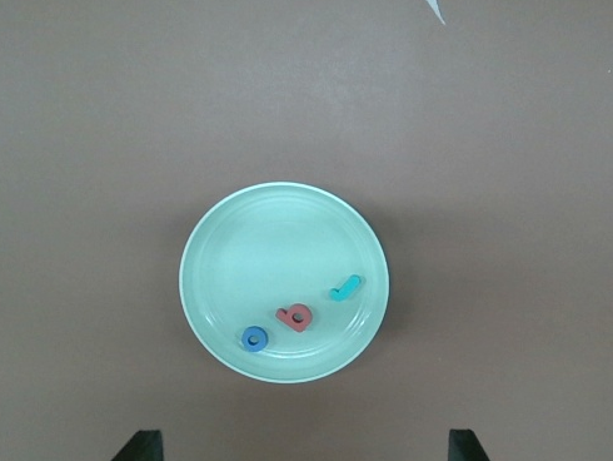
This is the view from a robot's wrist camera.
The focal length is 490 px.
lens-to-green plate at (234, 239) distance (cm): 47.4
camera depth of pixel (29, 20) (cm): 45.5
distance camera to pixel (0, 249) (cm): 49.4
